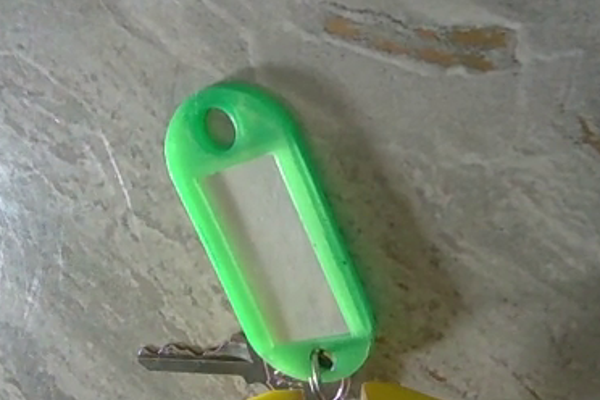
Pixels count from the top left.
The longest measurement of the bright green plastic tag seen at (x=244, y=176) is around forty-nine millimetres.
